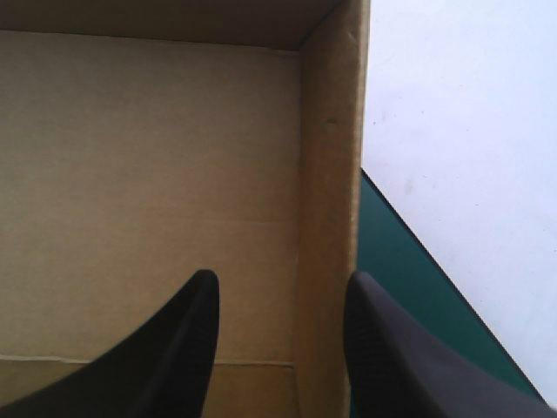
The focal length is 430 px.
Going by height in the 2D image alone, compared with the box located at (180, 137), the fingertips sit lower.
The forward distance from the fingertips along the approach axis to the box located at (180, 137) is 12.1 cm.
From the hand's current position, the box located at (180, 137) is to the left.
